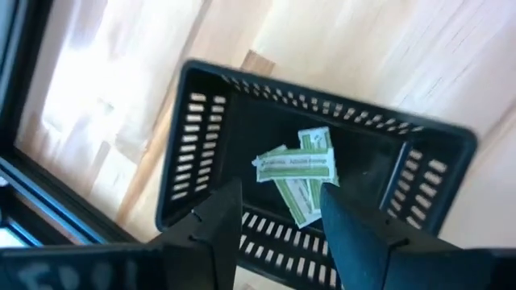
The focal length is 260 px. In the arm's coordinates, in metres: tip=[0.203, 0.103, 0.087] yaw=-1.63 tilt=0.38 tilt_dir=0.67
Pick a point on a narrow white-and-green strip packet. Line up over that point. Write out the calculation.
Narrow white-and-green strip packet: at (314, 137)
Going straight down, the gripper lands at: (303, 166)
Offset right in the image ≈ 0.008 m
Offset up in the image ≈ 0.020 m
Image right, in the arm's axes = (cos(yaw), sin(yaw)) = (cos(-1.63), sin(-1.63)) = (-0.059, -0.998)
Image up, in the arm's axes = (-sin(yaw), cos(yaw)) = (0.998, -0.059)
Move = offset right · image right + offset up · image up = 0.008 · (-0.059, -0.998) + 0.020 · (0.998, -0.059) = (0.019, -0.009) m
Goal = tip + move = (0.203, 0.103) + (0.019, -0.009) = (0.222, 0.094) m
Length of the move = √(0.019² + (-0.009)²) = 0.021 m
Lined up already (within 0.02 m)? 0.021 ≥ 0.02, so no
